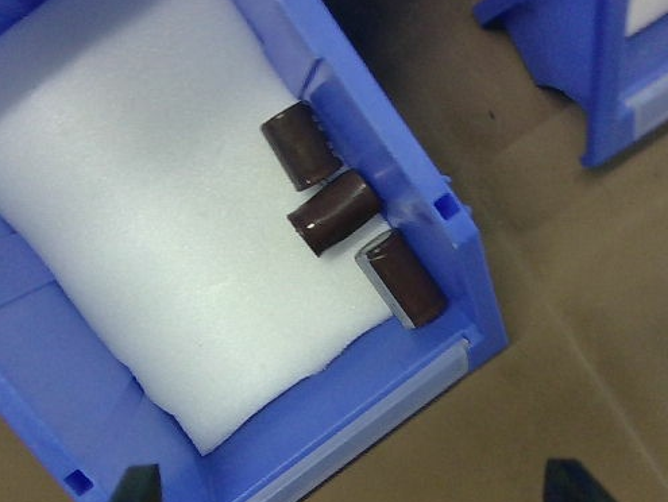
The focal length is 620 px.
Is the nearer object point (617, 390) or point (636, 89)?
point (636, 89)

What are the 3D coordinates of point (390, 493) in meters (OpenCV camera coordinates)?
(0.038, 0.162, 0.418)

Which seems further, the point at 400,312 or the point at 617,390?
the point at 617,390

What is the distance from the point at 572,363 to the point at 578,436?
0.169ft

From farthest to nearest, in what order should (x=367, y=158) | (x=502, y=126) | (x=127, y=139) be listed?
(x=502, y=126) → (x=127, y=139) → (x=367, y=158)

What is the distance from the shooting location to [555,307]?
0.416m

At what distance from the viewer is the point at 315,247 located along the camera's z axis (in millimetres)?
344

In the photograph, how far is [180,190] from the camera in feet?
1.143

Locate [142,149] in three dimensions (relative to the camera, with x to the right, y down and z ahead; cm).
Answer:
(-10.6, -5.7, 34.2)

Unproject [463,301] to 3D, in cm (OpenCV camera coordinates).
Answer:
(6.7, 2.6, 32.9)

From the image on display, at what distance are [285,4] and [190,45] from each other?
0.353 ft

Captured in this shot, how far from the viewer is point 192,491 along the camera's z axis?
1.083 feet

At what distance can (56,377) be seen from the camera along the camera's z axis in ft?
0.938

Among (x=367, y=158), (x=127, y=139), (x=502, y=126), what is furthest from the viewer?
(x=502, y=126)

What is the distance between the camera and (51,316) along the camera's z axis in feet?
1.045

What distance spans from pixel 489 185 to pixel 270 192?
0.142m

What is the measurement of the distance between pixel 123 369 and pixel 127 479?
0.235 metres

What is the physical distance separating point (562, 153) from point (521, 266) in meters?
0.076

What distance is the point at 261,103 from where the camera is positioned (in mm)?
347

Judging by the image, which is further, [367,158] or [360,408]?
[360,408]

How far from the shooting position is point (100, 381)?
0.322 meters

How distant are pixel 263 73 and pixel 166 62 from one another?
0.053 m

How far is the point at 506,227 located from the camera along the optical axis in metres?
0.406
